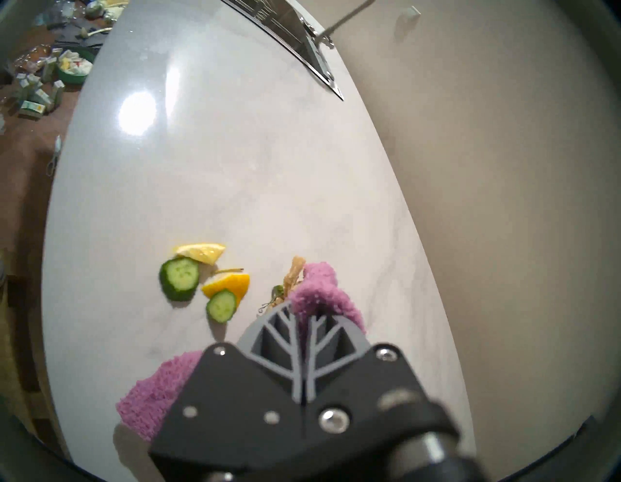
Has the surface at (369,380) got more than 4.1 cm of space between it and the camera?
Yes.
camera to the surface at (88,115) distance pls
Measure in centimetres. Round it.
13 cm.
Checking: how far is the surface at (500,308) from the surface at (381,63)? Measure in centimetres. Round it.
114 cm.
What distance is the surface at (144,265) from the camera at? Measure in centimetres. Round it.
14 cm.
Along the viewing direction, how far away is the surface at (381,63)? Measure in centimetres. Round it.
100 cm.
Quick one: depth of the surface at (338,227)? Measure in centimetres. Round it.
35 cm.
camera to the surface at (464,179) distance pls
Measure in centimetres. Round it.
80 cm.
